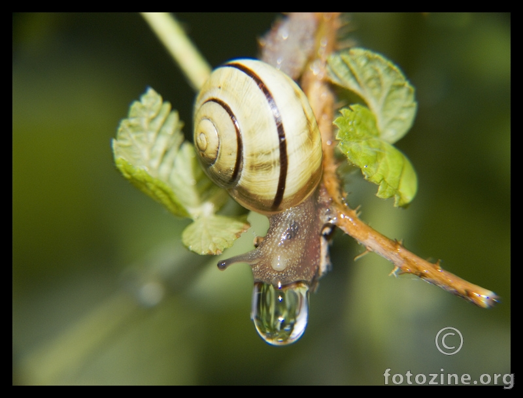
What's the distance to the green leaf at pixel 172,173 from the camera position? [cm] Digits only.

7.8

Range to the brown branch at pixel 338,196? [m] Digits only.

0.075

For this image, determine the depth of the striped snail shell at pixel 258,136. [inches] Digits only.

2.9

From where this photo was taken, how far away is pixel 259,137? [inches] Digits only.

2.9

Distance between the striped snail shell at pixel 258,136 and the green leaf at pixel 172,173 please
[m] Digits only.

0.013

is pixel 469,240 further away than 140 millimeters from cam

nope

